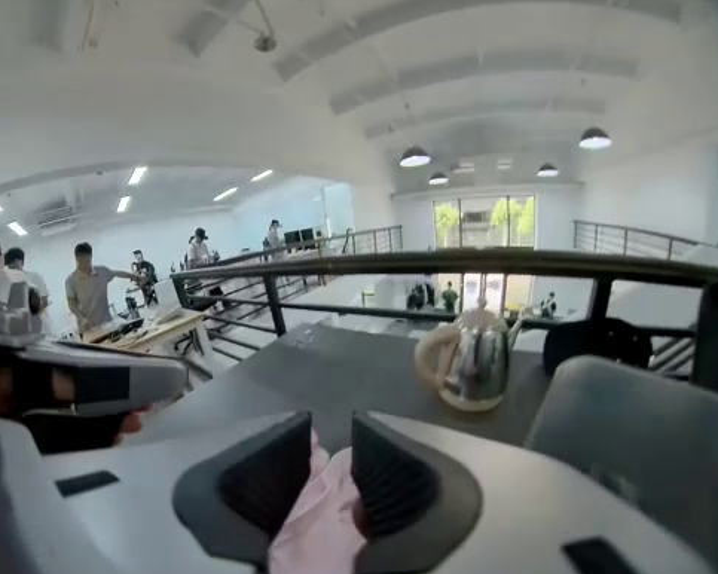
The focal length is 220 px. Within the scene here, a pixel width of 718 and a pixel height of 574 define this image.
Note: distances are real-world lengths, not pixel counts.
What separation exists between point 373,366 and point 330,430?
0.778ft

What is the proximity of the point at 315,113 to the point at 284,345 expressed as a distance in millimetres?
4210

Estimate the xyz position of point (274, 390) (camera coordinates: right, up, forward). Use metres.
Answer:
(-0.218, -0.271, 0.526)

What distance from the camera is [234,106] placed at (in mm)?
2073

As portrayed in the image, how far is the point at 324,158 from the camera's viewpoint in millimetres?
3718

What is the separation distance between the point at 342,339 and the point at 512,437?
0.570 meters

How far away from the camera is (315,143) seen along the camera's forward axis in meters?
3.484

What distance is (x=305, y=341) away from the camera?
2.555 ft

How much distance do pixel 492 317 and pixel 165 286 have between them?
6.305ft

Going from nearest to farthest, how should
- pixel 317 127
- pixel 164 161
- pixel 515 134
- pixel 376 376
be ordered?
pixel 376 376 → pixel 164 161 → pixel 317 127 → pixel 515 134

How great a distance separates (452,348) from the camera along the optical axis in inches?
16.75

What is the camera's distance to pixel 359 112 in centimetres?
392.1

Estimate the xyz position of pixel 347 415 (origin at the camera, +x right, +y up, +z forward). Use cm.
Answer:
(-2.1, -27.4, 43.6)

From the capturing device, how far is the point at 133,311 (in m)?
1.256

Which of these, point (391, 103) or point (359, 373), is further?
point (391, 103)

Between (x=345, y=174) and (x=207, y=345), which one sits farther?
(x=345, y=174)

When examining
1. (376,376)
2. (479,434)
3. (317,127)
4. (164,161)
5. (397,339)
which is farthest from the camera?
(317,127)

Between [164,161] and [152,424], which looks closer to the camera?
[152,424]

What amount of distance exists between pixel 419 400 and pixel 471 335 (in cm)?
18.5

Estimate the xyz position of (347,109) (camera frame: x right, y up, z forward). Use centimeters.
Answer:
(-15.3, 334.2, 364.2)

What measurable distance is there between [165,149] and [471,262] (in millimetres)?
2616

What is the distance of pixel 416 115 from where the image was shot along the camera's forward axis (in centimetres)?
409.9

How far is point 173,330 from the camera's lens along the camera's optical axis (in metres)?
1.052
